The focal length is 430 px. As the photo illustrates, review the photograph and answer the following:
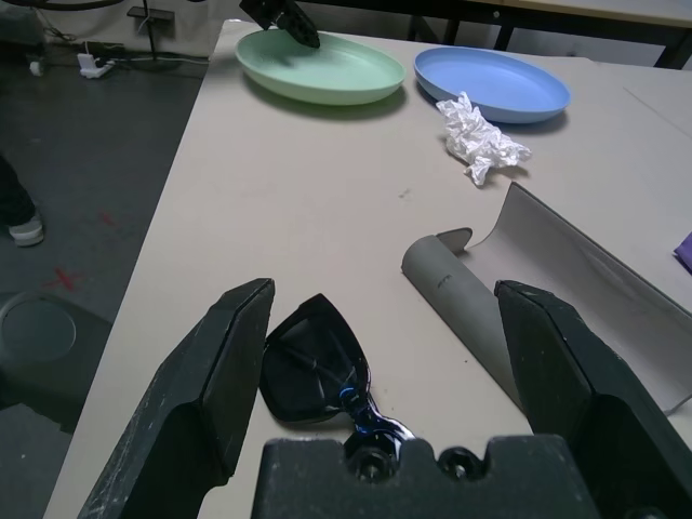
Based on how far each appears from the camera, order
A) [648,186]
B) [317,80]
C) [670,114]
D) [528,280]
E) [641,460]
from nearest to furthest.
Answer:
[641,460]
[528,280]
[648,186]
[317,80]
[670,114]

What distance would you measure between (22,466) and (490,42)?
5.828 feet

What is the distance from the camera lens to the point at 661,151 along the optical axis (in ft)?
1.573

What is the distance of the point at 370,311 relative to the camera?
25.0 cm

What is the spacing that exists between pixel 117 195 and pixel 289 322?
1256 millimetres

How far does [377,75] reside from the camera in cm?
52.7

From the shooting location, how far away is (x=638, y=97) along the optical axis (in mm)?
606

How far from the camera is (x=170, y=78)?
1890 mm

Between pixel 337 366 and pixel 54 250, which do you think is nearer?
pixel 337 366

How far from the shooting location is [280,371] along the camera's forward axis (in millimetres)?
205

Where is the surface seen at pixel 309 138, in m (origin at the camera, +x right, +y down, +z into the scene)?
(-0.028, -0.108, 0.387)

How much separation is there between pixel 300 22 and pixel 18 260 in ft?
3.195

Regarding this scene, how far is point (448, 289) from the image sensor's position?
24.7cm

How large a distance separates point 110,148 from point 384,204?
1.417 metres

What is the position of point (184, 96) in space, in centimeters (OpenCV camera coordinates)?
(-65.9, -67.8, 178.0)

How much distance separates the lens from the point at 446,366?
0.757 ft

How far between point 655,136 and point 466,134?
0.967 ft

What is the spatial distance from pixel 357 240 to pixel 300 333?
0.327ft

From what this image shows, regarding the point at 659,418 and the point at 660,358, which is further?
the point at 660,358

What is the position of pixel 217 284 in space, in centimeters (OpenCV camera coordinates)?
(-7.1, 1.6, 24.7)

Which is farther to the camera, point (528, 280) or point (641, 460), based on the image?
point (528, 280)

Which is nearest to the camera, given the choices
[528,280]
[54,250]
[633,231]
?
[528,280]

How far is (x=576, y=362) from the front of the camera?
8.2 centimetres
